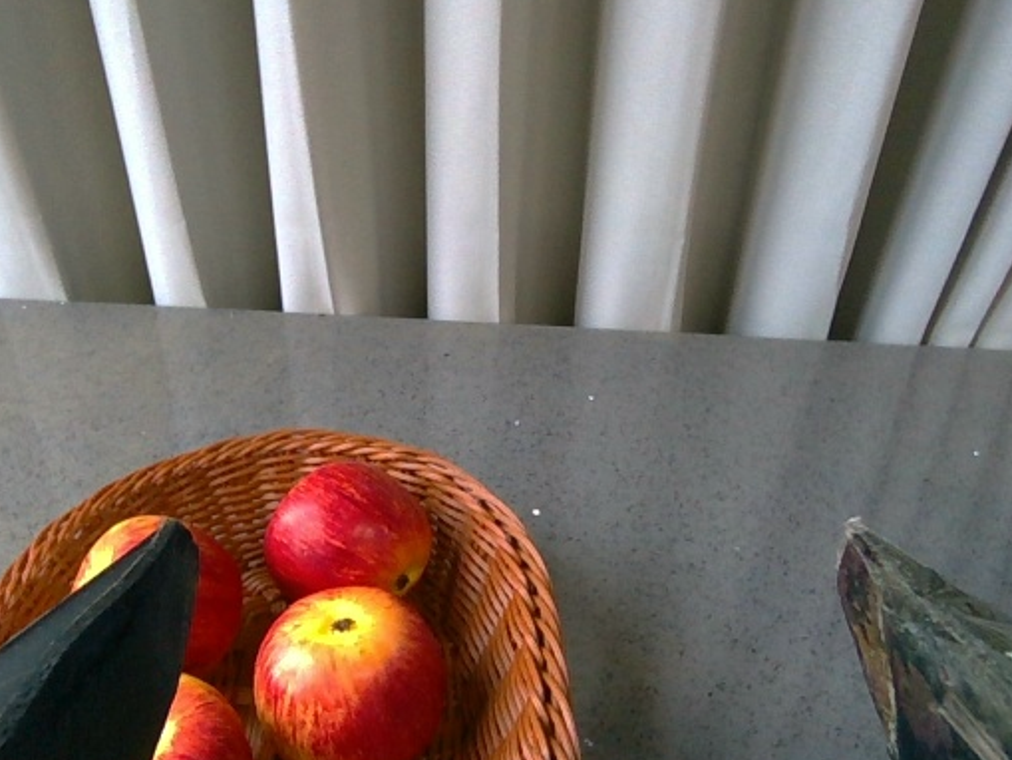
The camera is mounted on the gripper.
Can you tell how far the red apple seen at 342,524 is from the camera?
33.9 centimeters
